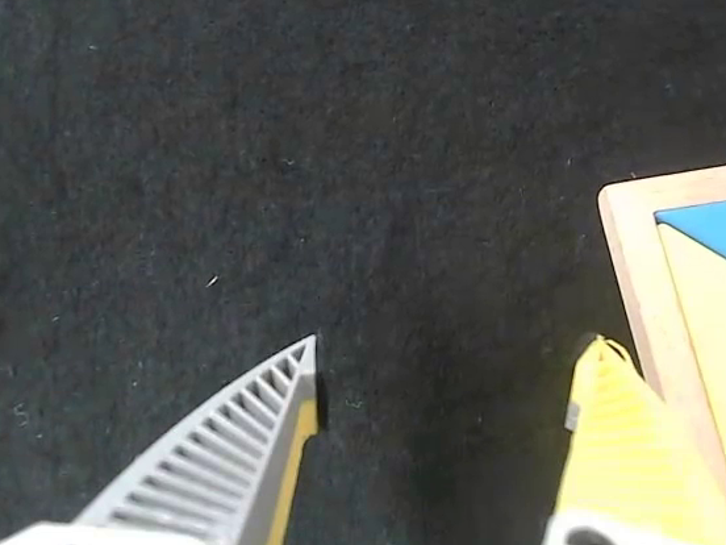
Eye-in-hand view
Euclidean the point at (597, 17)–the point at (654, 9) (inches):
0.6
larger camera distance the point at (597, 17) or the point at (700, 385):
point at (597, 17)
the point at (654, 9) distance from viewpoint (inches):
6.9
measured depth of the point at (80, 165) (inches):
7.2
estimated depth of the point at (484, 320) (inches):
6.3
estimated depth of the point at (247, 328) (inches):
6.5
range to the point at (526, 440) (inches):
6.0
